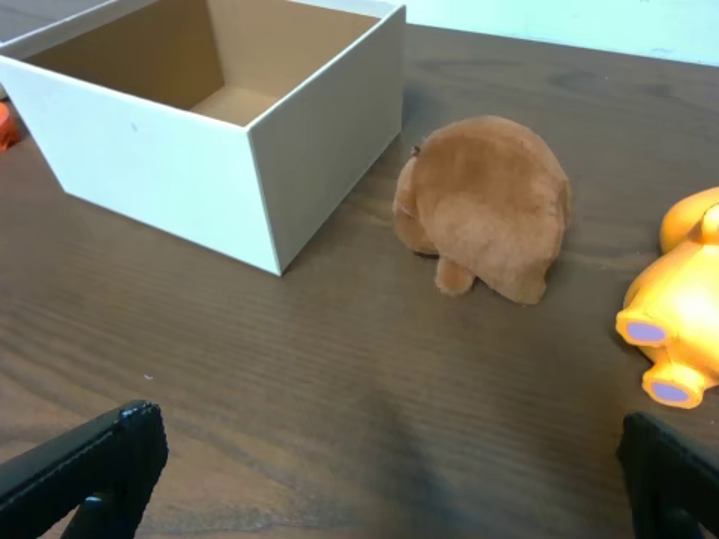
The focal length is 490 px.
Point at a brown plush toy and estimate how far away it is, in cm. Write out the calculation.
Location: (480, 208)
Edges: (396, 196), (567, 217)
Span in the image = √((567 − 396)² + (217 − 196)²) = 172 px
Real span ≈ 9.3 cm
Depth = focal length × real span ÷ span in the image = 490 × 9.3 ÷ 172 = 26.5 cm
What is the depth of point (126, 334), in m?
0.267
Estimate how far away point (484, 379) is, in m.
0.251
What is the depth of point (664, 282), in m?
0.222
